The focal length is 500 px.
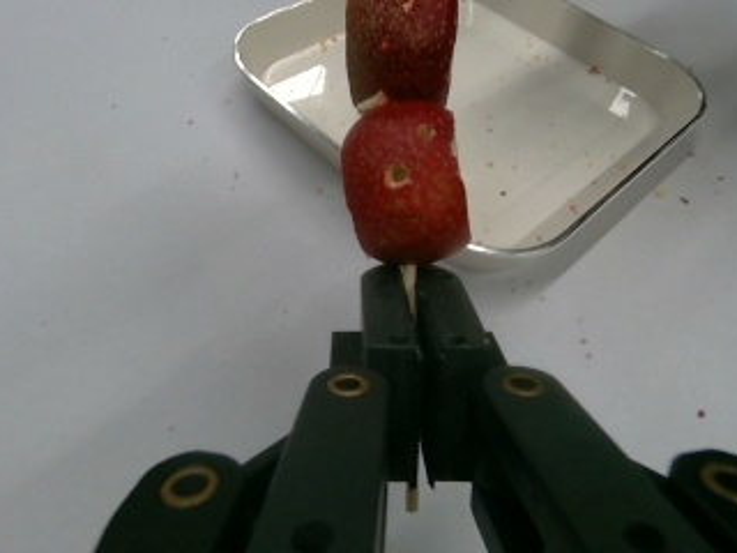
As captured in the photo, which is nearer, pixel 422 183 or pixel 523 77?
pixel 422 183

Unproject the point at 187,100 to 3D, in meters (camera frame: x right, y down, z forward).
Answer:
(-0.073, -0.072, 0.200)

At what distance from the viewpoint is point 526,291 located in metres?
0.163

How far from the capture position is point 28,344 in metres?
0.138

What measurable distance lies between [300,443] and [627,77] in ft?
0.770

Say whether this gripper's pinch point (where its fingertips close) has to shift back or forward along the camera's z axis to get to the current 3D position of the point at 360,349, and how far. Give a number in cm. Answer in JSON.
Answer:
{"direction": "back", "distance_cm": 2.7}

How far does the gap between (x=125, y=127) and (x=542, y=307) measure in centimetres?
16.5

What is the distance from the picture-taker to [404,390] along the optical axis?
78mm

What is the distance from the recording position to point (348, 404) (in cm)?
6.7

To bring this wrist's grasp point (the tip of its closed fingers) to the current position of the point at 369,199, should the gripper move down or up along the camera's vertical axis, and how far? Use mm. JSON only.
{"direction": "up", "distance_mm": 21}

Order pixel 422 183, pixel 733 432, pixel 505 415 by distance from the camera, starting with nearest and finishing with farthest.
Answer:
pixel 505 415 < pixel 422 183 < pixel 733 432

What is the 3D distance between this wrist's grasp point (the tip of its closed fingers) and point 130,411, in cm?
7.7

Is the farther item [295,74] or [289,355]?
[295,74]

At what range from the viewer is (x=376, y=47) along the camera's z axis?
8.9cm

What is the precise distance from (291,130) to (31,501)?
145 millimetres

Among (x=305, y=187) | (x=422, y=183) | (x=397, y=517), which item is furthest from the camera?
(x=305, y=187)

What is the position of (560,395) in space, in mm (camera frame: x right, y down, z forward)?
(26, 16, 68)

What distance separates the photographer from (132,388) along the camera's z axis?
13.4cm

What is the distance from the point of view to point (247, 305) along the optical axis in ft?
0.494

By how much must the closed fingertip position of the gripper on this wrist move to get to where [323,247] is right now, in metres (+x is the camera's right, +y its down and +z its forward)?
(-0.021, -0.017, 0.052)

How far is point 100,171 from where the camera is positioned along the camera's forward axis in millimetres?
175

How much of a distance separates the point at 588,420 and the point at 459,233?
1.53 inches

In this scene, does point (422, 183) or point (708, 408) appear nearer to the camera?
point (422, 183)

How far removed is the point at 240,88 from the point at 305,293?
0.342ft

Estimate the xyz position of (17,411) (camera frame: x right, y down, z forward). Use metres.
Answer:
(-0.092, 0.035, 0.127)

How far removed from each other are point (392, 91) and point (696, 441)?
12.8 centimetres

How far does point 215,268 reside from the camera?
0.515 ft
